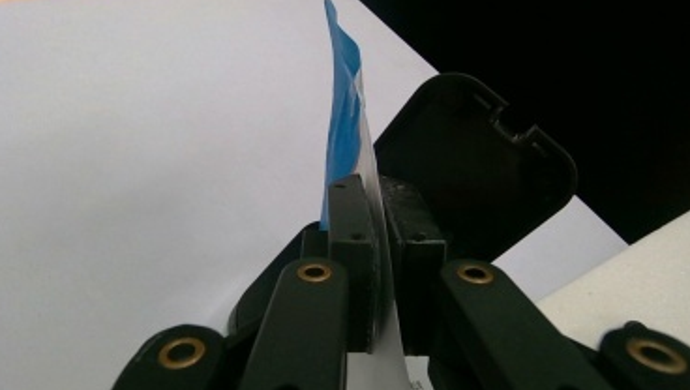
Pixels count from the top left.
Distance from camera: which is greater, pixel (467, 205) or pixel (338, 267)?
pixel (467, 205)
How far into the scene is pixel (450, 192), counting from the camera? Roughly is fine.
18 cm
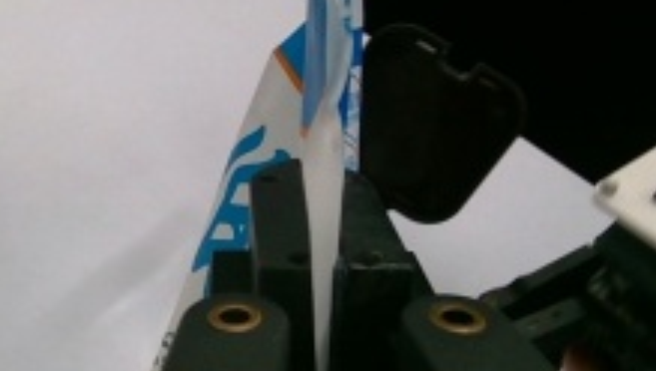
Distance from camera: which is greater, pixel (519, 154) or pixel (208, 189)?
pixel (519, 154)
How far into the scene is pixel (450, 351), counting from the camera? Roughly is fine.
7 cm
